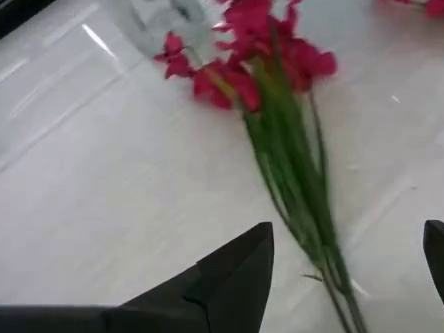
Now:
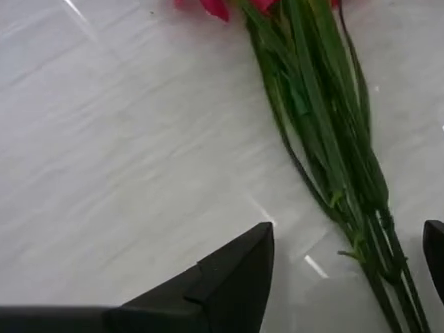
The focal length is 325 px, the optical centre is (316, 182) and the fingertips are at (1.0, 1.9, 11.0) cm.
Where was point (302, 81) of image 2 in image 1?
[278, 159]
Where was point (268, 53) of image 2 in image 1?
[258, 135]
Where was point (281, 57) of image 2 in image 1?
[265, 141]
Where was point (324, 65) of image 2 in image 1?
[292, 148]
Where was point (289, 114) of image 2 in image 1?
[275, 181]
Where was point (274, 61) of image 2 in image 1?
[262, 142]
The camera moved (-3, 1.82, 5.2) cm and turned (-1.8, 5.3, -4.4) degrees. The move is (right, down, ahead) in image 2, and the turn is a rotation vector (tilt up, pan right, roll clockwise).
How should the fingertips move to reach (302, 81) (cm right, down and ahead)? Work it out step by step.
Same point in image 1: (278, 159)
Lens distortion: small
With the camera's turn undone = (278, 159) rotated by (1.8, -5.3, 4.4) degrees = (249, 144)
Disparity in y = 144 − 81 = 63 px
Pixels from centre = 144 − 182 = -38 px
Depth = (focal length × move down − pixels from centre × move ahead) ÷ disparity = (325 × 1.82 − (-38) × 5.2) ÷ 63 = (591.5 − (-197.6)) ÷ 63 = 789.1 ÷ 63 = 12.5 cm
Right of the camera = (x − centre x) × depth ÷ focal length = (302 − 316) × 12.5 ÷ 325 = -0.5 cm
Down from the camera = (y − centre y) × depth ÷ focal length = (81 − 182) × 12.5 ÷ 325 = -3.9 cm
Offset = (right, down, depth) − fingertips = (-0.5, -3.9, 12.5) − (1.0, 1.9, 11.0) = (-1.5, -5.8, 1.5) cm
Would the fingertips close on that exact spot? no
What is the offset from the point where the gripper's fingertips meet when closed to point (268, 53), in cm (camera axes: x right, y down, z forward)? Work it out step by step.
Same point in image 1: (258, 135)
Lens distortion: small
With the camera's turn undone = (258, 135) rotated by (1.8, -5.3, 4.4) degrees = (230, 118)
Disparity in y = 118 − 53 = 65 px
Pixels from centre = 118 − 182 = -64 px
Depth = (focal length × move down − pixels from centre × move ahead) ÷ disparity = (325 × 1.82 − (-64) × 5.2) ÷ 65 = (591.5 − (-332.8)) ÷ 65 = 924.3 ÷ 65 = 14.2 cm
Right of the camera = (x − centre x) × depth ÷ focal length = (268 − 316) × 14.2 ÷ 325 = -2.1 cm
Down from the camera = (y − centre y) × depth ÷ focal length = (53 − 182) × 14.2 ÷ 325 = -5.6 cm
Offset = (right, down, depth) − fingertips = (-2.1, -5.6, 14.2) − (1.0, 1.9, 11.0) = (-3.1, -7.5, 3.2) cm
Would the fingertips close on that exact spot? no
